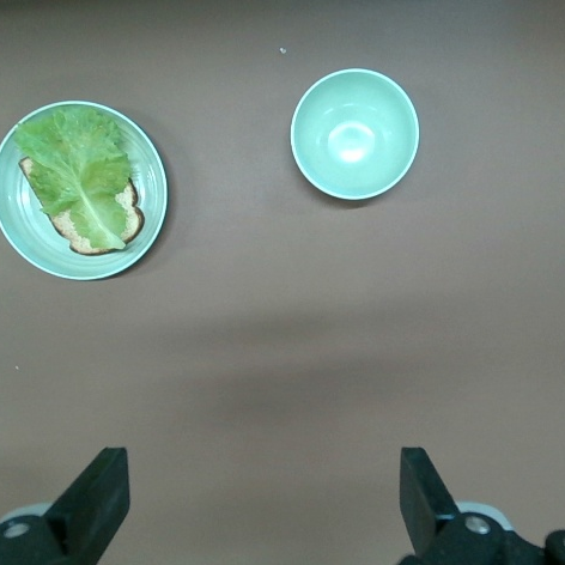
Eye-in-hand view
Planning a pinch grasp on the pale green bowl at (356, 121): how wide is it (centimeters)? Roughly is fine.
13 cm

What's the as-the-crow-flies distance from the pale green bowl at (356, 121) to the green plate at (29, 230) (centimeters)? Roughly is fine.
40 cm

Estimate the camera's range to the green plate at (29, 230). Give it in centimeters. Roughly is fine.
53 cm

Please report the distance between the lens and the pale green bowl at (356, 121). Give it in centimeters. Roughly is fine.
52 cm

